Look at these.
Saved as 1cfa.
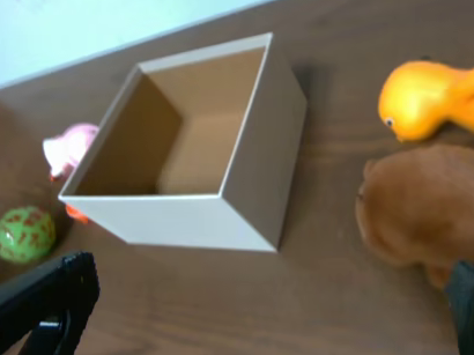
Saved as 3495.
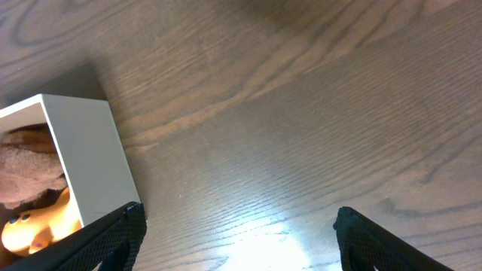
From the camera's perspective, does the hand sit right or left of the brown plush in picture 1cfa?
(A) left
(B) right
A
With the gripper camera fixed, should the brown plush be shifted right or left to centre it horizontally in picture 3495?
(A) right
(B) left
A
